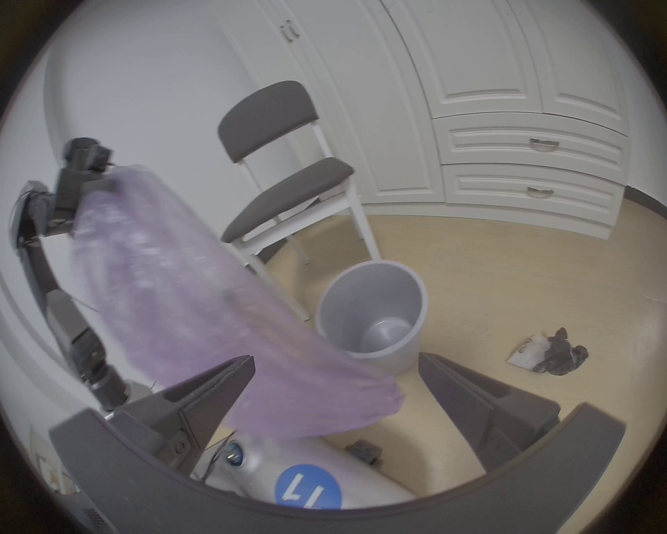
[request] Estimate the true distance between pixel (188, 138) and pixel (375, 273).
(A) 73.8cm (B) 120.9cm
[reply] B
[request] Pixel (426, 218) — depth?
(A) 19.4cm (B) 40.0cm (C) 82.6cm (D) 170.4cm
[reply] C
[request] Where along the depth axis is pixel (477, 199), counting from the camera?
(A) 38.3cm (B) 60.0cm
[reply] B
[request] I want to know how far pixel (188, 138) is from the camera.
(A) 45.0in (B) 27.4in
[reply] B
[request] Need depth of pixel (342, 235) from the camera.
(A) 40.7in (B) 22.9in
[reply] A
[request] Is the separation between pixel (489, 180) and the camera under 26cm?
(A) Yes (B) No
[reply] B
